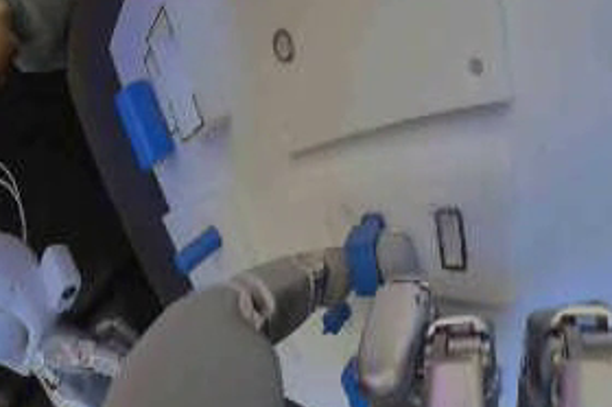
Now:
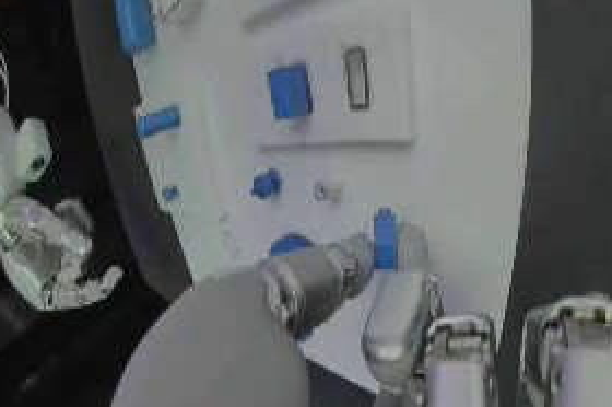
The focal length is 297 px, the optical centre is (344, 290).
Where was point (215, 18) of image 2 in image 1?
[249, 141]
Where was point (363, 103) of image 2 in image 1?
[459, 265]
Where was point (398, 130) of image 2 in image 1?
[498, 294]
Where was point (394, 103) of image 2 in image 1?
[496, 269]
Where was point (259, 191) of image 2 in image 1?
[331, 329]
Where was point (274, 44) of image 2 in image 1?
[335, 185]
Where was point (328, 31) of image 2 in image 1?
[410, 182]
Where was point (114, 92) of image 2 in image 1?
[136, 192]
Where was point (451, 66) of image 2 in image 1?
[561, 232]
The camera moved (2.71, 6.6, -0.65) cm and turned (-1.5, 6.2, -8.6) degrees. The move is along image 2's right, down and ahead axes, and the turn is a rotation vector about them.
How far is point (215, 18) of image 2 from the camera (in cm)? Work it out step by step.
Match in image 1: (249, 141)
Lens distortion: too large to triangulate
Depth by eye ≈ 16.1 cm
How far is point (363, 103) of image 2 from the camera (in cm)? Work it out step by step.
Match in image 1: (459, 265)
Lens distortion: too large to triangulate
Depth by eye ≈ 13.1 cm
